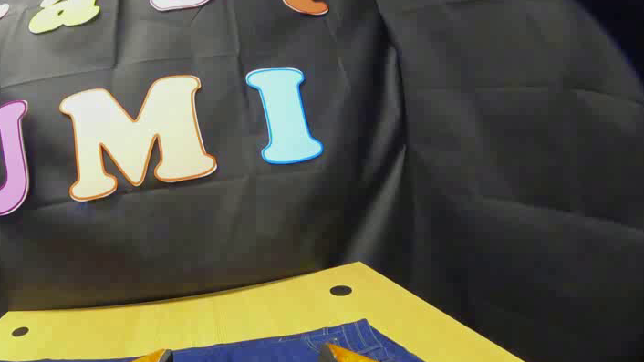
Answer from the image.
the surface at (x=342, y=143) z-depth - 76 centimetres.
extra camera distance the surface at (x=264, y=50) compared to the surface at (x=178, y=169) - 13 centimetres.
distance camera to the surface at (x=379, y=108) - 86 centimetres.
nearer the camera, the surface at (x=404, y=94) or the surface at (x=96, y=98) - The surface at (x=96, y=98).
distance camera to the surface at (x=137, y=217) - 52 centimetres.
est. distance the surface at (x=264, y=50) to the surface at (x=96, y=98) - 43 centimetres.
